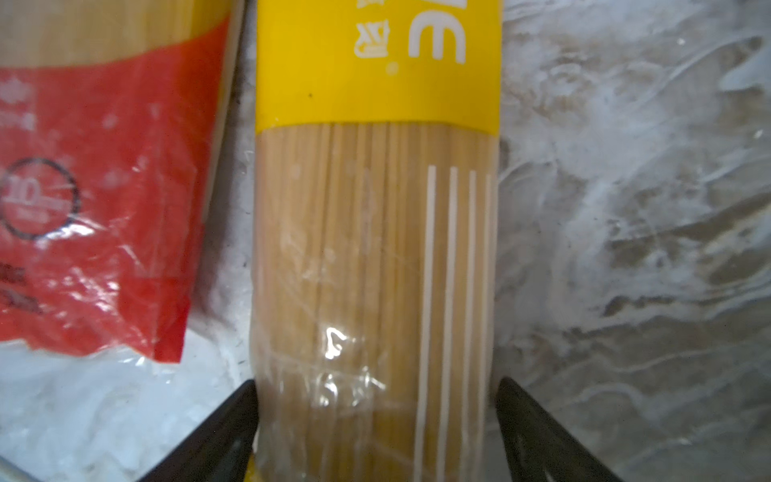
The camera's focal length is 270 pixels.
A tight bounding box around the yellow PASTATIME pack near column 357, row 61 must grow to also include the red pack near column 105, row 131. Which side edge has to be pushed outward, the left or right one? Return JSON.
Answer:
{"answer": "left"}
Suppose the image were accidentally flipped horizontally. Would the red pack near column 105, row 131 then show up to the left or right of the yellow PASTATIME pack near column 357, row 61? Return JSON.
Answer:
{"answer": "right"}
